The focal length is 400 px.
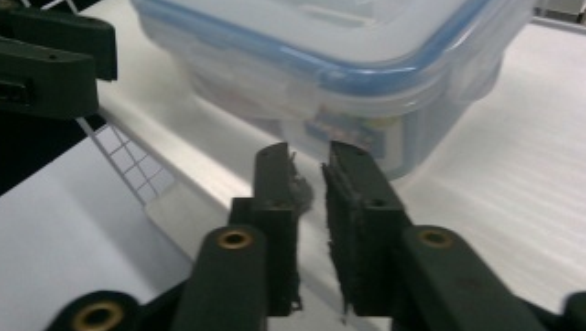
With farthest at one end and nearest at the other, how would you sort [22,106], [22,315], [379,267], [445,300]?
1. [22,315]
2. [22,106]
3. [379,267]
4. [445,300]

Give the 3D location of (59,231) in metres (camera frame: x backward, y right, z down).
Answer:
(-0.408, -0.245, 0.069)

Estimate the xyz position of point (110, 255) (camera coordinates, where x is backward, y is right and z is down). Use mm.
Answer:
(-377, -175, 86)

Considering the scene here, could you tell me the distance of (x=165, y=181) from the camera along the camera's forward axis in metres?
0.423

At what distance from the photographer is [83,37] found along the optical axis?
0.152m

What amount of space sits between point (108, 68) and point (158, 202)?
25.7 cm

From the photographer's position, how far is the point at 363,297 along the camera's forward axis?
79 millimetres

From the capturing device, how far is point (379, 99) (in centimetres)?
9.3

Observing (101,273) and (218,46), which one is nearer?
(218,46)

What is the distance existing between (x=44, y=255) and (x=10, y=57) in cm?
34.2

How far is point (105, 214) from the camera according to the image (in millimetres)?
411

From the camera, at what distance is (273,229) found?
0.245 ft

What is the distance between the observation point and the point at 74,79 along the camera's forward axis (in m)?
0.109

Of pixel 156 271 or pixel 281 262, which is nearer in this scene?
pixel 281 262

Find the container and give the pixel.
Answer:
[347,35]

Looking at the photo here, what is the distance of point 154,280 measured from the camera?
0.352 m

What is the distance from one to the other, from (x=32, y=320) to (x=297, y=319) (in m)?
0.242
